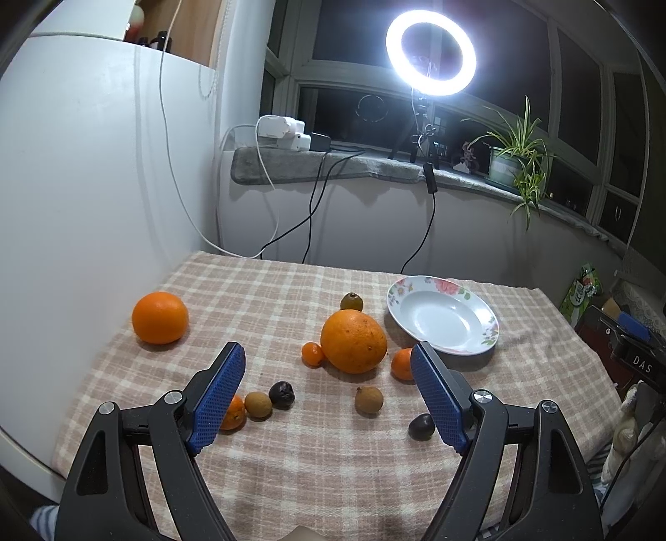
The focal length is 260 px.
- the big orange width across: 3 inches
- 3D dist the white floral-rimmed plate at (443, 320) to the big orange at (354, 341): 7 inches
